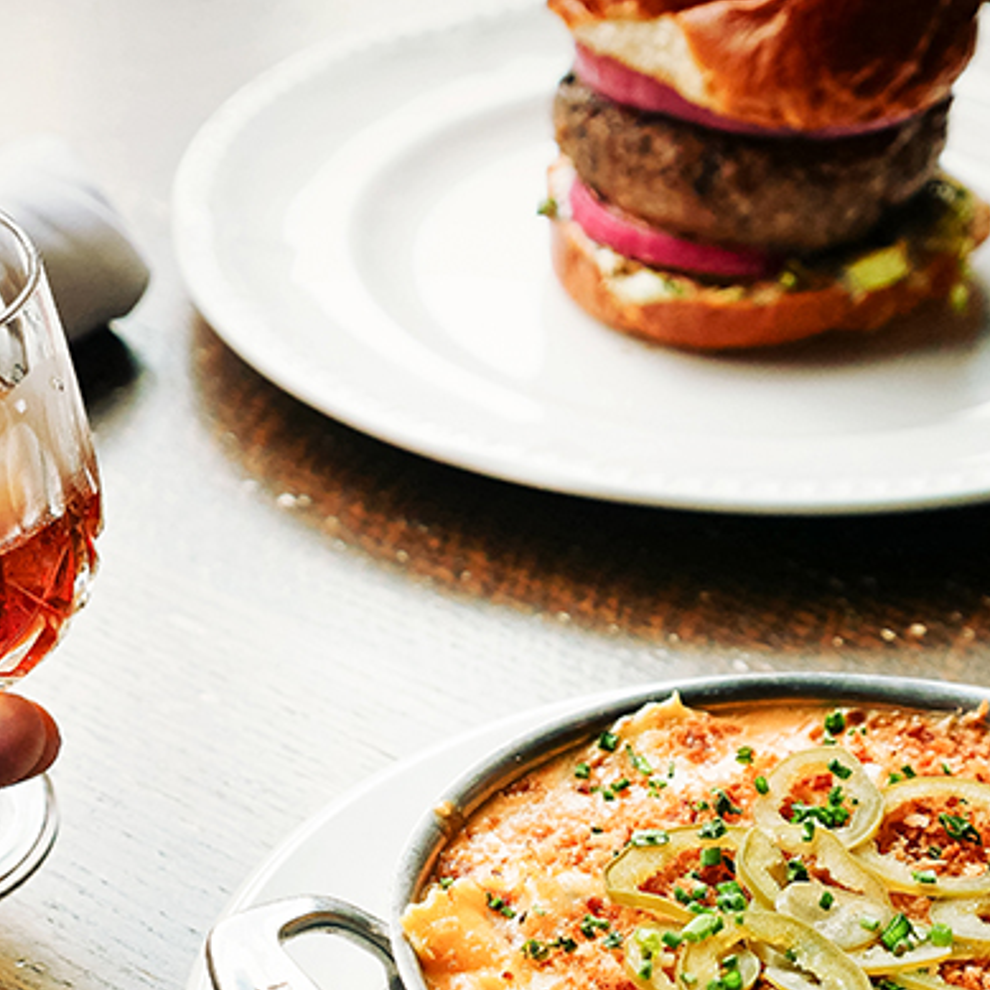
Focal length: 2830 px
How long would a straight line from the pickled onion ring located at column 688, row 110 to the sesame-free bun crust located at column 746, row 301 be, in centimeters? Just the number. 5.7
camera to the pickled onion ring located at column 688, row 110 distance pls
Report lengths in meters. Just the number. 0.785
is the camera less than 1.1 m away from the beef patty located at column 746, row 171 Yes.
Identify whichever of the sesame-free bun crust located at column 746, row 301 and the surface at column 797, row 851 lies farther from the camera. sesame-free bun crust located at column 746, row 301
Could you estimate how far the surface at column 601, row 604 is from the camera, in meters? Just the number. 0.663
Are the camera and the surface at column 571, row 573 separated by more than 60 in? No.
